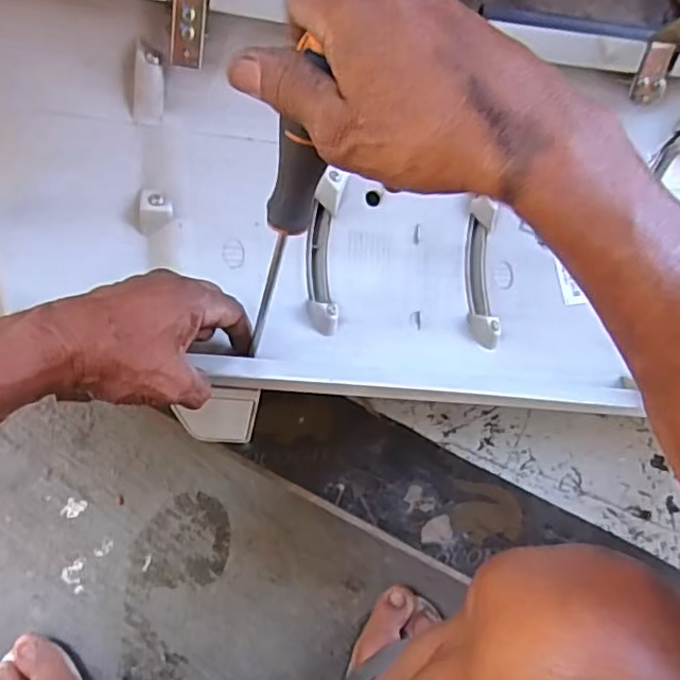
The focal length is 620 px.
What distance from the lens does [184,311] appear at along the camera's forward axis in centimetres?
35.6

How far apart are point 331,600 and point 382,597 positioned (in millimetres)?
50

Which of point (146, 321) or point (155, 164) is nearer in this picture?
point (146, 321)

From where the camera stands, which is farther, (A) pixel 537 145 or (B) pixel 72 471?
(B) pixel 72 471

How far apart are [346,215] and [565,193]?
278mm

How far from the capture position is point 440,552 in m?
0.56

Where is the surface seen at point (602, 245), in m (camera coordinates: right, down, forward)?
(0.090, -0.032, 0.227)

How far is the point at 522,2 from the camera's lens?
2.300 feet

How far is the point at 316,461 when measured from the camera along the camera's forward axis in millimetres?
554

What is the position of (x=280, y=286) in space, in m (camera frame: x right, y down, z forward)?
(-0.047, -0.039, 0.467)

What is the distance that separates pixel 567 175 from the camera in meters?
0.23

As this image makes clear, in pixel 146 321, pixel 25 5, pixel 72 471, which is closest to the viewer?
pixel 146 321

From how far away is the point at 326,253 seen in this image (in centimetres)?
48.5

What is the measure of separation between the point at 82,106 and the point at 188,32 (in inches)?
3.66

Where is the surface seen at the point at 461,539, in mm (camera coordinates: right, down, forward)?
(106, 180, 564)

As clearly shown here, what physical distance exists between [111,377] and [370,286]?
8.80 inches

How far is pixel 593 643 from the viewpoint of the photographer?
0.24 meters

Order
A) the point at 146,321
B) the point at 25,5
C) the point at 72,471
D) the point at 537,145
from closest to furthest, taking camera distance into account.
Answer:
the point at 537,145 → the point at 146,321 → the point at 25,5 → the point at 72,471

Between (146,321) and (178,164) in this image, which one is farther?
(178,164)

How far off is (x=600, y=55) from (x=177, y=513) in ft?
1.74

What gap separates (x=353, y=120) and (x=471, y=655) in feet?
0.75

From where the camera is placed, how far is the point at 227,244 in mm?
463

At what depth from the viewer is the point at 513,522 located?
574 millimetres
